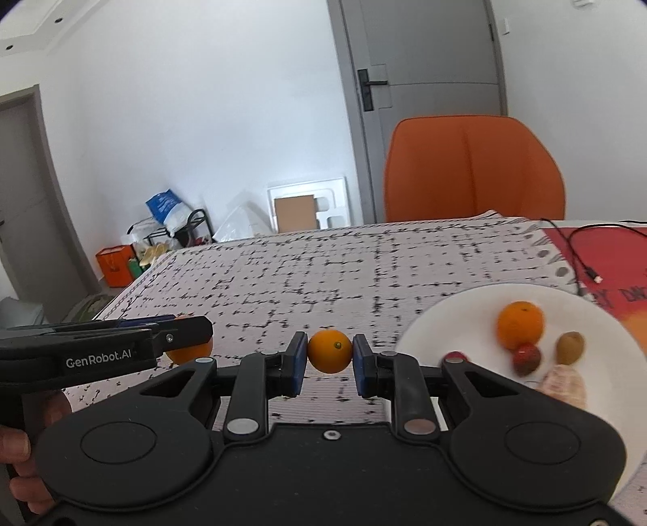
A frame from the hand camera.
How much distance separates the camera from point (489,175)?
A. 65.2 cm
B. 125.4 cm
A
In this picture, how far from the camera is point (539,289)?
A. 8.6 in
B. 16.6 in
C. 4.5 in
A
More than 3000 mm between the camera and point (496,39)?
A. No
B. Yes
A
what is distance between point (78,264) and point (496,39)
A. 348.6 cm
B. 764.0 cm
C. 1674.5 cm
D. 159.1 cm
A
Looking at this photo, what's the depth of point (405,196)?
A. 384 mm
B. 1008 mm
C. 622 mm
C
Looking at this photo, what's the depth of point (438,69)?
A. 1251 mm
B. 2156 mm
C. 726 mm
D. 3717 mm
A
